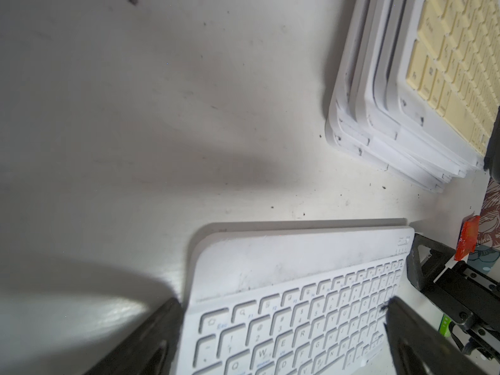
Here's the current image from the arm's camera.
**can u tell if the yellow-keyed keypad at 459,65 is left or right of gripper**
right

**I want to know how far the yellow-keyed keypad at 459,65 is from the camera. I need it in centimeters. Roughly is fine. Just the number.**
14

